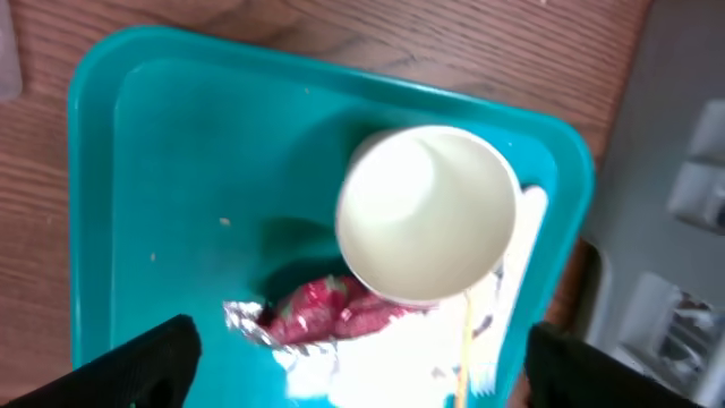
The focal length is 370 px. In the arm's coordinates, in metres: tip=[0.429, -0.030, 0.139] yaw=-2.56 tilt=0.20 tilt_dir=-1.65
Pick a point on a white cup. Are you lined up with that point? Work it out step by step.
White cup: pixel (428, 198)
Going straight down, the gripper lands at: (344, 248)
Offset right in the picture ≈ 0.055 m
Offset up in the picture ≈ -0.002 m
Picture right, in the arm's axes = (cos(yaw), sin(yaw)) = (cos(-2.56), sin(-2.56)) = (-0.836, -0.549)
Picture up, in the arm's axes = (-sin(yaw), cos(yaw)) = (0.549, -0.836)
Move = offset right × picture right + offset up × picture up = 0.055 × (-0.836, -0.549) + (-0.002) × (0.549, -0.836) = (-0.047, -0.029) m
Target = tip + move = (0.429, -0.030) + (-0.047, -0.029) = (0.382, -0.059) m
Distance to move = √((-0.047)² + (-0.029)²) = 0.055 m
Lined up (within 0.02 m)? 0.055 ≥ 0.02, so no
